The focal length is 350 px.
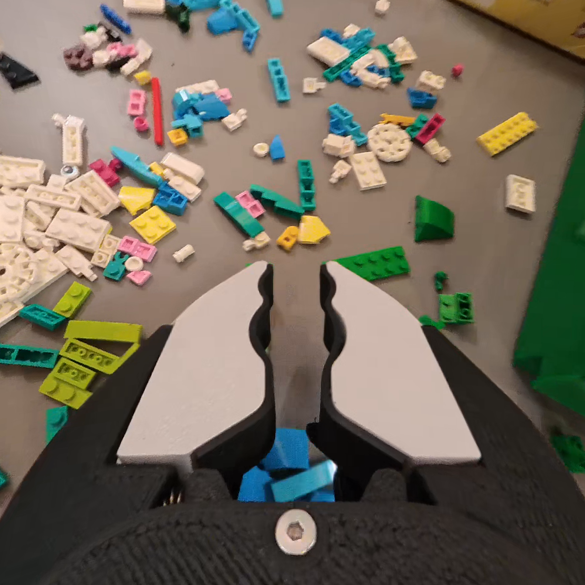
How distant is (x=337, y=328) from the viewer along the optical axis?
95 millimetres

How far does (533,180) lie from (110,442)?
27.7 centimetres

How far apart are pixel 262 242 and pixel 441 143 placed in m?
0.144

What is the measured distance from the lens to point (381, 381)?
7.8cm

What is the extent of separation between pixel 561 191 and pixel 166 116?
0.258 meters

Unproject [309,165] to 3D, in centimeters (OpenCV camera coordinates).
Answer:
(1.0, -7.4, 20.5)

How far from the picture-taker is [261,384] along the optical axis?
0.078 meters

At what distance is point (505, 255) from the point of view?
20.9 cm

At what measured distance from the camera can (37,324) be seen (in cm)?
16.1

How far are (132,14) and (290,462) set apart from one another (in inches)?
11.23

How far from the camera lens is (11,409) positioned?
150mm

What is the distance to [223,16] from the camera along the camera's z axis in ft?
0.760

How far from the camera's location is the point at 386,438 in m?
0.066

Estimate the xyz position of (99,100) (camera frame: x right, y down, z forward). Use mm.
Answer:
(-111, -111, 205)

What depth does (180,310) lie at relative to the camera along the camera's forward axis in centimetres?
17.3

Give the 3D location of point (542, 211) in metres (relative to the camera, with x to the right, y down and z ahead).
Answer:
(0.163, -0.052, 0.224)
